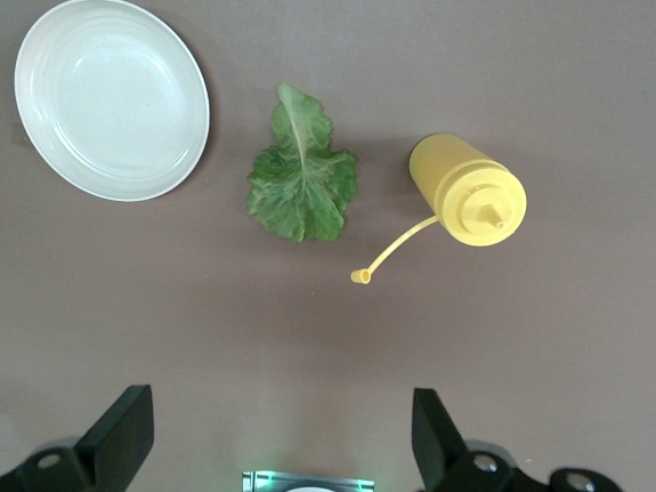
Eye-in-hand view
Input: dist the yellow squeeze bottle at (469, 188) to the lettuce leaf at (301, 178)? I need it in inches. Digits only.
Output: 7.9
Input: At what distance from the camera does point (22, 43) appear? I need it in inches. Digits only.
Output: 17.2
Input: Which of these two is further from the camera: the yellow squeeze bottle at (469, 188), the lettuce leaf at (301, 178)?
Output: lettuce leaf
